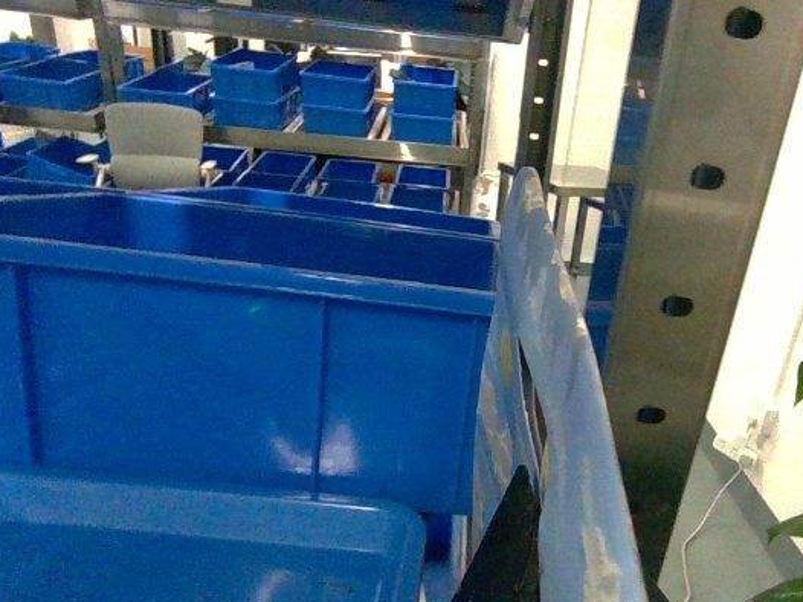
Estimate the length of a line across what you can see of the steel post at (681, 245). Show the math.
True span ≈ 4.7 cm
Endpoints: (629, 231), (747, 263)
Span in pixels = √((747 - 629)² + (263 - 231)²) = 122 px
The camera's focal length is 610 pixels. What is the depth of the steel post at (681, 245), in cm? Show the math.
Distance = focal length × true span / span in pixels = 610 × 4.7 / 122 = 23.5 cm
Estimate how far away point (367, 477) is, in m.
0.420
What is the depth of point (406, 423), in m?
0.410
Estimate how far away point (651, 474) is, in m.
0.267
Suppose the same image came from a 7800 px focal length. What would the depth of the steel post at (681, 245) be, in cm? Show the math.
Distance = focal length × true span / span in pixels = 7800 × 4.7 / 122 = 300.5 cm
